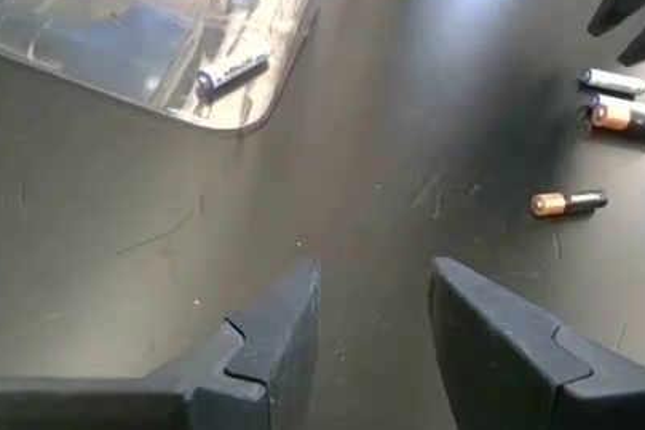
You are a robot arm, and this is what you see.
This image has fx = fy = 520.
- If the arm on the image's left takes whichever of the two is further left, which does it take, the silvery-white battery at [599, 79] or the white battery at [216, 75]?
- The white battery
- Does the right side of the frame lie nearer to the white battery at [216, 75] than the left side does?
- No
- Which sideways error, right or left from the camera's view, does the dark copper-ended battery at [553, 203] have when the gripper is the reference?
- Right
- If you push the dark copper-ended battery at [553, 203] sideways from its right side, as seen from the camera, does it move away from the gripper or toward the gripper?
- Toward the gripper
